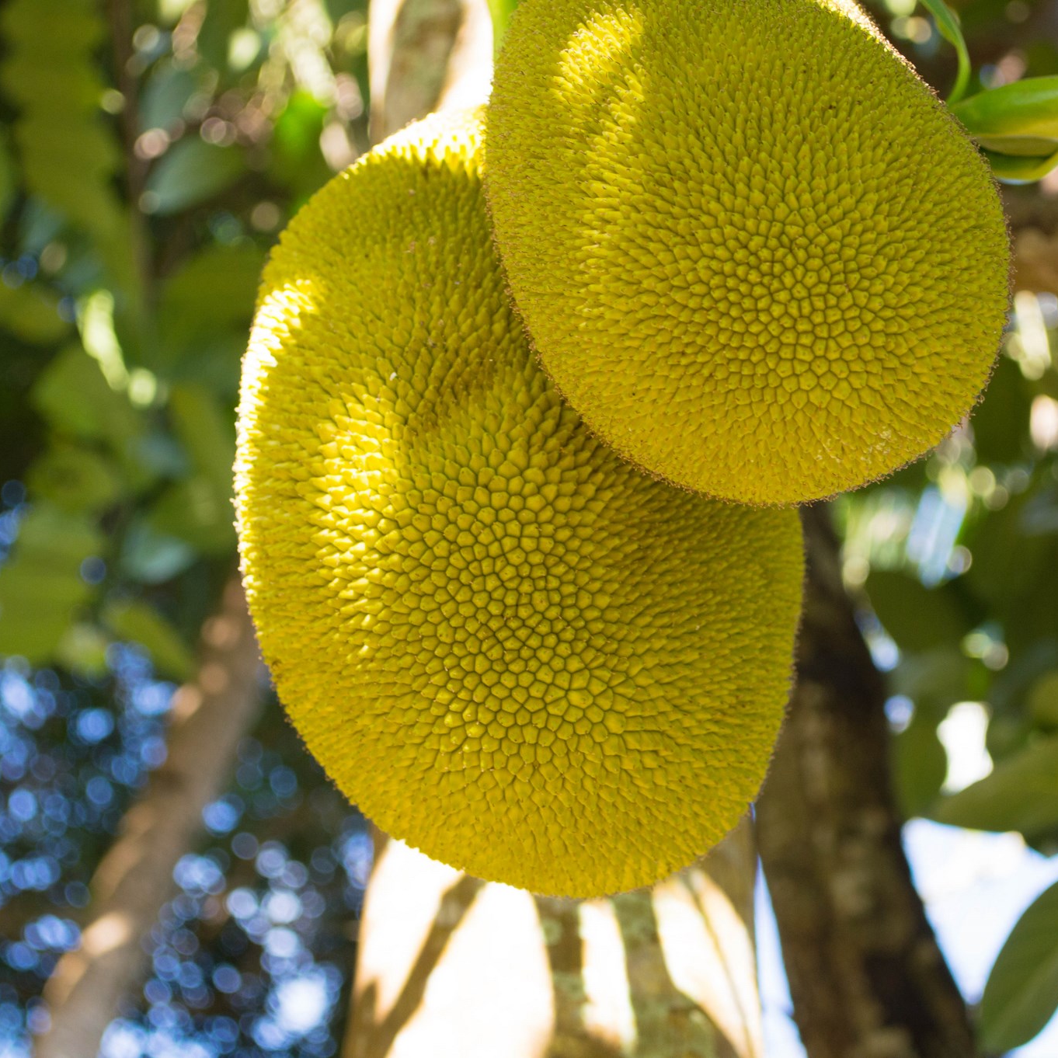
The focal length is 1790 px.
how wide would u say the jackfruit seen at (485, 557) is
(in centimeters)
Maybe 26.1 cm.
